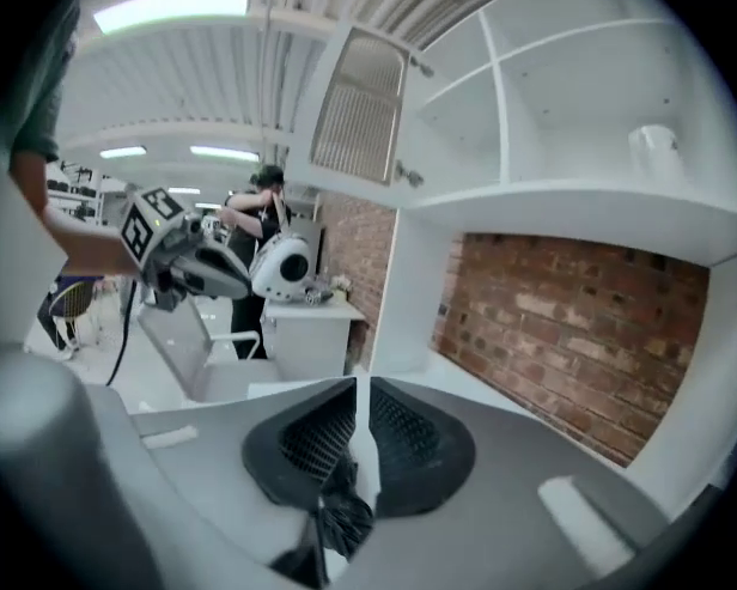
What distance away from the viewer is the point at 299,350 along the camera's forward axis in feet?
3.507

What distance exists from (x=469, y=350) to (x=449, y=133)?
0.753m

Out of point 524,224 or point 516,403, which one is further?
point 516,403

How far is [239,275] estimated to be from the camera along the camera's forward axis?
0.735ft

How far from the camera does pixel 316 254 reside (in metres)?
2.512

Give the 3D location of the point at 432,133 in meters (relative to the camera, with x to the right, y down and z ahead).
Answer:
(0.202, -0.503, 0.432)

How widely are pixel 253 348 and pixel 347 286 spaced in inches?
33.17

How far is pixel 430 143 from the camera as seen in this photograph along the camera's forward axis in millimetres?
439

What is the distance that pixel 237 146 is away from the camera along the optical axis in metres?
2.204

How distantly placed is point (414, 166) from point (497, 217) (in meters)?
0.269

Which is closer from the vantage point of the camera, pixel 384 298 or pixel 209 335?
pixel 384 298

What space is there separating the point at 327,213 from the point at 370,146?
2.232m

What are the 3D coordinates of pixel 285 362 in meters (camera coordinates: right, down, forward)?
(-0.521, 0.424, 1.045)

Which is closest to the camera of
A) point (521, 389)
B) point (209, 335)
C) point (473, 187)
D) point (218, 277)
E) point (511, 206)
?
point (218, 277)

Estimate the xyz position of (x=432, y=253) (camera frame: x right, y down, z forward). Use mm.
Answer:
(209, -136, 565)

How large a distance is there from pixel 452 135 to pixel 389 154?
0.924 ft

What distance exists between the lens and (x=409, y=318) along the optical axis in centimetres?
59.0

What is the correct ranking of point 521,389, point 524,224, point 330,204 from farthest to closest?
point 330,204, point 521,389, point 524,224

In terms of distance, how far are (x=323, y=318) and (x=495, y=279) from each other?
921mm

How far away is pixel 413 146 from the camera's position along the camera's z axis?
16.71 inches

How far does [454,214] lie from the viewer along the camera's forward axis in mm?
407

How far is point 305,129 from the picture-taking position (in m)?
0.319
